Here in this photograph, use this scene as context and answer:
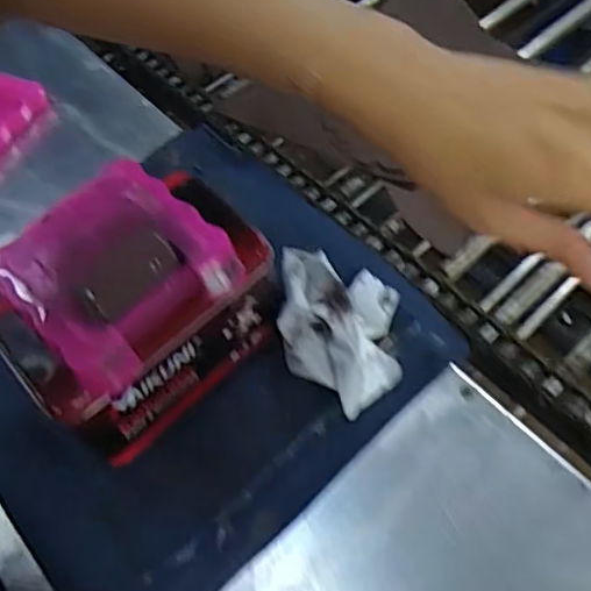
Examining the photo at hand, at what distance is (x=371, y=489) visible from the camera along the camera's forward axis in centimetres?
44.7

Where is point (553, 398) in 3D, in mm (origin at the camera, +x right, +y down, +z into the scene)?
(175, 69, 480)

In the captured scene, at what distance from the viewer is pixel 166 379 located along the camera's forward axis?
440 millimetres

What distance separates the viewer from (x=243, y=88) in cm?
65.2

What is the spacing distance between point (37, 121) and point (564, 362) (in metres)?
0.516

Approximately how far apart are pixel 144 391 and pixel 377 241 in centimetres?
22.6

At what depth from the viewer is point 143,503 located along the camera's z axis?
0.460 m

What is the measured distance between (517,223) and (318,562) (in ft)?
0.822

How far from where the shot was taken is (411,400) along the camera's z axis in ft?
1.550

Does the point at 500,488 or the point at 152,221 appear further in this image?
the point at 500,488

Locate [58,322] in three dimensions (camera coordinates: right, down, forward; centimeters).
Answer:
(-12.5, 1.4, 38.1)

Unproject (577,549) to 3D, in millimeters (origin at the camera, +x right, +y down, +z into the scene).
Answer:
(163, 146, 416)

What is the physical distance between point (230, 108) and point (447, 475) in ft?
1.278

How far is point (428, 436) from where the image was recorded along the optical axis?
0.459m

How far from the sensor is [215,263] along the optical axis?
0.395m

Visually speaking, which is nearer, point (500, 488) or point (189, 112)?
point (500, 488)

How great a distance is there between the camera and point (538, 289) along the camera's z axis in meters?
0.518

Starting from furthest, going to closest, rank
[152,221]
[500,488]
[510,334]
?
1. [510,334]
2. [500,488]
3. [152,221]

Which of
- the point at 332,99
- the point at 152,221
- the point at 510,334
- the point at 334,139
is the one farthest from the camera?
the point at 334,139

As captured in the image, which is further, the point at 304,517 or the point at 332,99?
the point at 304,517

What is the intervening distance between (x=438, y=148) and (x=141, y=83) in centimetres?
50.5

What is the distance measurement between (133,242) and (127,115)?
0.900ft

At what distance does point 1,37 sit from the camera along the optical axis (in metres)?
0.718
